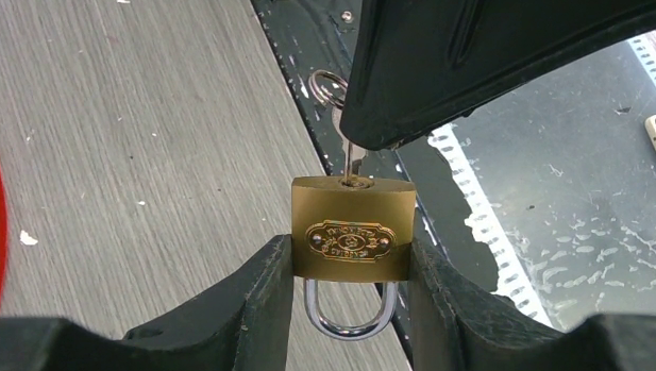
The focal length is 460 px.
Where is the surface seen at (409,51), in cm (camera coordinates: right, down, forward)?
(1.9, -3.1, 10.6)

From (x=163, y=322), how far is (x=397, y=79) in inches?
2.88

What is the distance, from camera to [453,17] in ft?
0.321

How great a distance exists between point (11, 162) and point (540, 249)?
393 millimetres

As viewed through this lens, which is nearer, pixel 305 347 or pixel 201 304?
pixel 201 304

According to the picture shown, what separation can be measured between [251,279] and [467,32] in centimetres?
7.3

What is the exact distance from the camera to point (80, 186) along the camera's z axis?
0.953ft

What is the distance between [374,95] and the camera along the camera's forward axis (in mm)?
115

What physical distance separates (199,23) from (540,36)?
0.322 meters

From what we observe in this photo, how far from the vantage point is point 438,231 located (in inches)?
14.14

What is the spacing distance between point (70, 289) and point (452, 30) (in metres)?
0.259

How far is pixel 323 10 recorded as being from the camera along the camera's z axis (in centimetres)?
40.9

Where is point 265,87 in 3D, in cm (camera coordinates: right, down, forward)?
(-4.8, -7.6, 36.1)

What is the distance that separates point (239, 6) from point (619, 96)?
0.429m

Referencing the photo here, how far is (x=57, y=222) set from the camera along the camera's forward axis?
27.9cm

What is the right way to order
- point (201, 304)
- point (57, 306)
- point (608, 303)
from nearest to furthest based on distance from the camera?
point (201, 304)
point (57, 306)
point (608, 303)

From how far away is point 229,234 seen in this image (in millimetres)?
309

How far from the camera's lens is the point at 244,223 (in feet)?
1.032

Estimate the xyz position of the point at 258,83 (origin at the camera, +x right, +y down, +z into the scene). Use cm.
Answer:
(-5.3, -7.9, 36.1)

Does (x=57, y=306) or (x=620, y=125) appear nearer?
(x=57, y=306)

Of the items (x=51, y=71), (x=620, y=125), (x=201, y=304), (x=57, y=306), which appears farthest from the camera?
(x=620, y=125)

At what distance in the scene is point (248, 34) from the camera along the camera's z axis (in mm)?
374

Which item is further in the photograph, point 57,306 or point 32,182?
point 32,182
